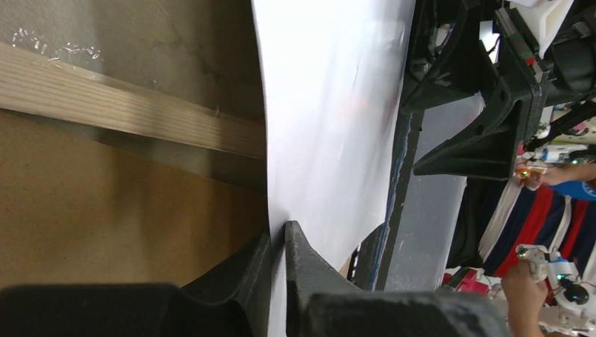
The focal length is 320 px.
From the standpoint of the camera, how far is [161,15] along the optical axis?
14.1 cm

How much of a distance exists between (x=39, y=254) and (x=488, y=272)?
1.210m

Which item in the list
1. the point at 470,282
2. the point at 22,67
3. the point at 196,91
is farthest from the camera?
the point at 470,282

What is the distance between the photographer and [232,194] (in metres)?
0.192

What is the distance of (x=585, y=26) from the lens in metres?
0.231

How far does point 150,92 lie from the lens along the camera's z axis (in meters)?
0.142

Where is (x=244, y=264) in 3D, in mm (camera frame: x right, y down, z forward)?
(-15, 28, 91)

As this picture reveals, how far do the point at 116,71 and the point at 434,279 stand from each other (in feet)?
2.583

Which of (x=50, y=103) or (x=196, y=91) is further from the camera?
(x=196, y=91)

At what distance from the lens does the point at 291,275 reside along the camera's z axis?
83mm

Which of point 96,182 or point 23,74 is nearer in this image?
point 23,74

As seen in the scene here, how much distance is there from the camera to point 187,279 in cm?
17.6

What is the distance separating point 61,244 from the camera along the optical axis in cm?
12.4

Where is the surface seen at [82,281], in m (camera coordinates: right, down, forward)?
(-0.091, 0.048, 0.132)

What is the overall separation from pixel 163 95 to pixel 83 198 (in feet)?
0.181

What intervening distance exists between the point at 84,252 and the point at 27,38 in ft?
0.272

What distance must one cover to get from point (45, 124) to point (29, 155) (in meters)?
0.012

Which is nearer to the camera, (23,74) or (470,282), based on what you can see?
(23,74)

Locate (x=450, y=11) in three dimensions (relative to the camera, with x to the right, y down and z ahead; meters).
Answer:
(0.173, -0.178, 0.361)

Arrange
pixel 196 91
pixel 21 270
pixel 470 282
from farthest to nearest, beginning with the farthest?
pixel 470 282 > pixel 196 91 > pixel 21 270

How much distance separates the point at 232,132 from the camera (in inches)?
7.13

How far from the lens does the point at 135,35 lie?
0.134 metres

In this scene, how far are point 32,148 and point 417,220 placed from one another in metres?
0.517
